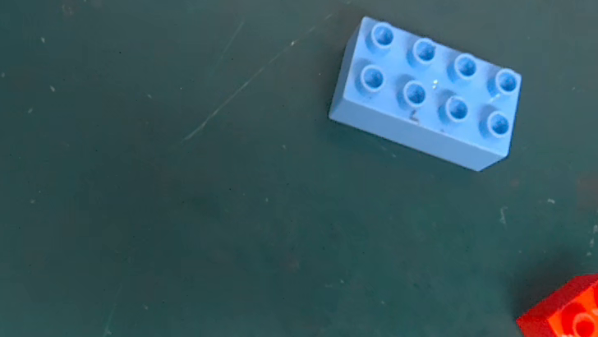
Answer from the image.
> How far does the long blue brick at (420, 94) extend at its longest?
about 6.5 centimetres
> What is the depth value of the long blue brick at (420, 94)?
about 19.4 centimetres
